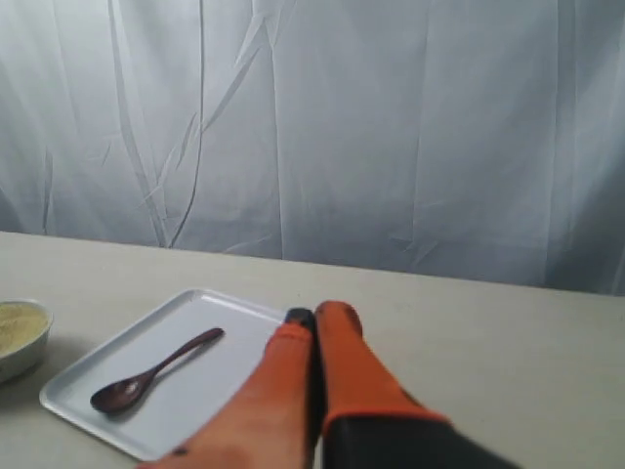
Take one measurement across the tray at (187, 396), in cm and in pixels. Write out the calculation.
Actual span ~ 25.6 cm
Edge pixels: (86, 431), (268, 309)
Span in pixels = sqrt((268 - 86)**2 + (431 - 309)**2) = 219 px
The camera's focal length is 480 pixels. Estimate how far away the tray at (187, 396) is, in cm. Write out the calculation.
Depth = focal length * actual span / span in pixels = 480 * 25.6 / 219 = 56.1 cm
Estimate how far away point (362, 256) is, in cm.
89.2
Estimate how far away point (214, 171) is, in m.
0.902
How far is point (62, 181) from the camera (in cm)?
99.1
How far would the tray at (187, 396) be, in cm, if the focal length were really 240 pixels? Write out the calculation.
Depth = focal length * actual span / span in pixels = 240 * 25.6 / 219 = 28.1 cm
